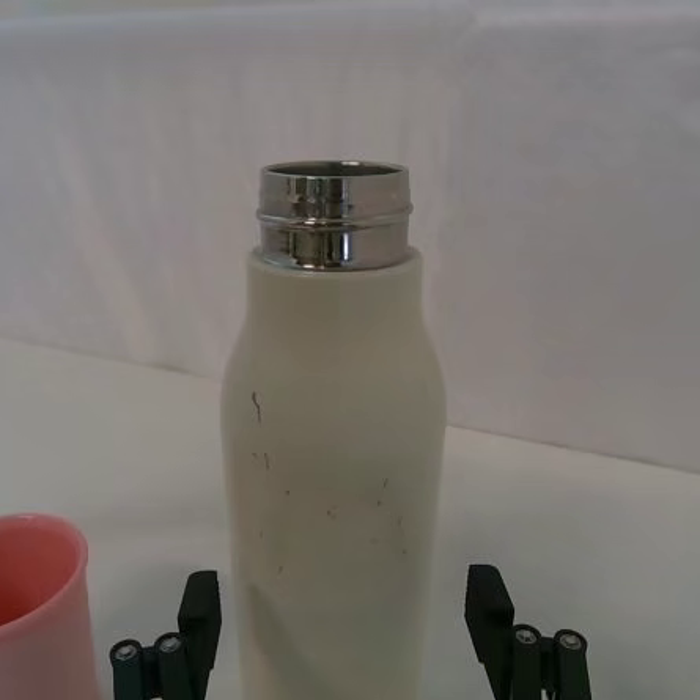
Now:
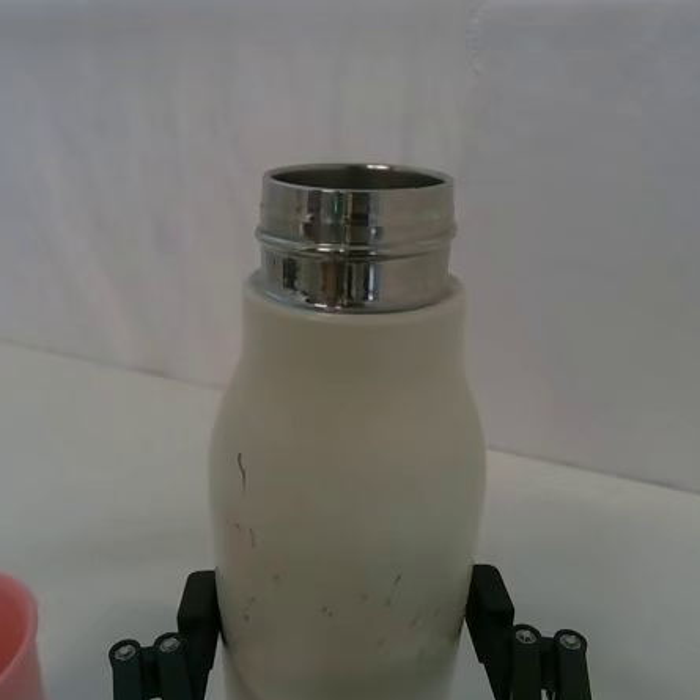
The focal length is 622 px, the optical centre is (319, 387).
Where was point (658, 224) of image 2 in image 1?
[623, 218]
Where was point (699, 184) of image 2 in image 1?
[657, 182]
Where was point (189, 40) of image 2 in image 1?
[201, 60]
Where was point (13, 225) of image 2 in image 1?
[37, 231]
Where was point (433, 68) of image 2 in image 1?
[420, 82]
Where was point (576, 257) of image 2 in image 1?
[552, 249]
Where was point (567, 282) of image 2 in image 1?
[544, 272]
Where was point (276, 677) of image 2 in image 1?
[291, 554]
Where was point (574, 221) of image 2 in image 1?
[549, 216]
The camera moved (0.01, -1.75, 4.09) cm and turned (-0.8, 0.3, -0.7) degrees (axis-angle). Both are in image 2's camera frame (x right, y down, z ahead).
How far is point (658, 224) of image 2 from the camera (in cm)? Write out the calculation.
Match in image 1: (623, 218)
Lens distortion: small
With the camera's turn undone = (623, 218) rotated by (0.8, -0.3, 0.7) degrees = (622, 213)
Disparity in x = 622 − 658 = -36 px
Pixels from centre = 622 − 319 = 303 px
Depth = (focal length × move right − pixels from centre × move ahead) ÷ disparity = (622 × 0.01 − 303 × 4.09) ÷ (-36) = (6.22 − 1239.27) ÷ (-36) = -1233.05 ÷ (-36) = 34.3 cm
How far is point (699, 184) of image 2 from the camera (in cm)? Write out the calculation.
Match in image 1: (657, 182)
Lens distortion: small
With the camera's turn undone = (657, 182) rotated by (0.8, -0.3, 0.7) degrees = (657, 177)
Disparity in x = 657 − 699 = -42 px
Pixels from centre = 657 − 319 = 338 px
Depth = (focal length × move right − pixels from centre × move ahead) ÷ disparity = (622 × 0.01 − 338 × 4.09) ÷ (-42) = (6.22 − 1382.42) ÷ (-42) = -1376.2 ÷ (-42) = 32.8 cm
